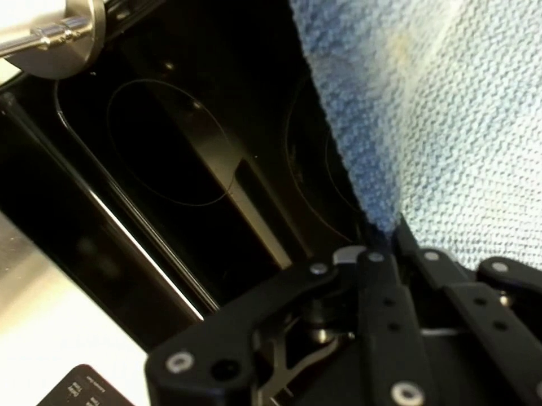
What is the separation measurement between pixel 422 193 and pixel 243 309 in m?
0.103

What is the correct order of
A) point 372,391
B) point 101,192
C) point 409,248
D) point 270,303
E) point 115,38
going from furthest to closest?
point 101,192 → point 115,38 → point 409,248 → point 270,303 → point 372,391

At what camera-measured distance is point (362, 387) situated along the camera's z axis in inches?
3.10

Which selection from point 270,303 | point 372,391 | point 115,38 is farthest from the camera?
point 115,38

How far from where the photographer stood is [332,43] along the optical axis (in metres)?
0.131

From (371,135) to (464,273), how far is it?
5.6 centimetres

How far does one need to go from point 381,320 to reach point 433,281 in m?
0.029

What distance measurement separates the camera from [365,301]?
0.097 metres

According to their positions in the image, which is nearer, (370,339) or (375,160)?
(370,339)

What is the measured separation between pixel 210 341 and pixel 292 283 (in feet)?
0.095

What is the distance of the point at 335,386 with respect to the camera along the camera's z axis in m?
0.081

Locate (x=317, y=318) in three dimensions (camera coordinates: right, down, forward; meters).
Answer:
(0.014, 0.034, 0.121)

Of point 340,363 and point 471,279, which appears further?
point 471,279

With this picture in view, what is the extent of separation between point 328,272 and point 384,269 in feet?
0.054

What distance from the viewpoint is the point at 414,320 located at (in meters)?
0.089

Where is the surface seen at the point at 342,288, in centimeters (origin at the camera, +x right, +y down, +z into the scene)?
(2.1, 2.5, 12.1)

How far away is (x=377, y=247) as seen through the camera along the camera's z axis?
132mm

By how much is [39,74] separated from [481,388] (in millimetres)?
401

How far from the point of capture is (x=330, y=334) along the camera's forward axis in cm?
12.4

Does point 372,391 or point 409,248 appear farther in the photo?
point 409,248

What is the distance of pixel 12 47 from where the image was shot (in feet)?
1.007

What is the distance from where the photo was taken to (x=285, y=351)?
115 mm

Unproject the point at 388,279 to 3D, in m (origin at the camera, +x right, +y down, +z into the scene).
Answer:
(0.032, 0.021, 0.111)
